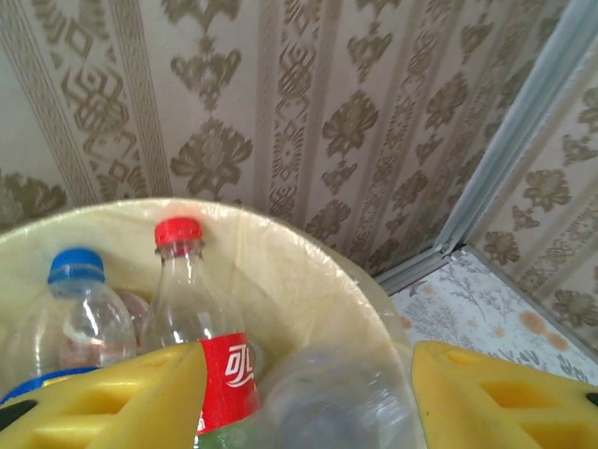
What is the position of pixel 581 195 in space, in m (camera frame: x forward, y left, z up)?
(0.509, -0.395, 0.042)

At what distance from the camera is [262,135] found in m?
0.303

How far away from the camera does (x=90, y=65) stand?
20.2 centimetres

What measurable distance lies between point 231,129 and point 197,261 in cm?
10.8

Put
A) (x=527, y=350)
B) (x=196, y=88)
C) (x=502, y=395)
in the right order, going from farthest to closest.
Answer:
(x=527, y=350) > (x=196, y=88) > (x=502, y=395)

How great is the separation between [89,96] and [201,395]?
19.7 centimetres

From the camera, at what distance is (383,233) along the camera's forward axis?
21.99 inches

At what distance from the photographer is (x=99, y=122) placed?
225 millimetres

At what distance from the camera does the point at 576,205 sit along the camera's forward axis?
0.518 m

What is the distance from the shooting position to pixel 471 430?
0.063m

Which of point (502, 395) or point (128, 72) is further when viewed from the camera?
point (128, 72)

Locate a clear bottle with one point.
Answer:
(331, 397)

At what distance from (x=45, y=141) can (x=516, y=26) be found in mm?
455

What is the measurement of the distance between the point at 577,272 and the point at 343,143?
17.58 inches

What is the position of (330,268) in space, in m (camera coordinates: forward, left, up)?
(0.219, -0.017, -0.026)

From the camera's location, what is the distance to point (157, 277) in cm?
27.7

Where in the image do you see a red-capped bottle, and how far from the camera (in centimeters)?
[187, 299], 22.0 centimeters

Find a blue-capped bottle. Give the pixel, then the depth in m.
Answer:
(80, 317), 0.220 m

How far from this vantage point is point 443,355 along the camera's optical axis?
0.261 feet

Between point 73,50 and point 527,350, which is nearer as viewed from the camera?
point 73,50
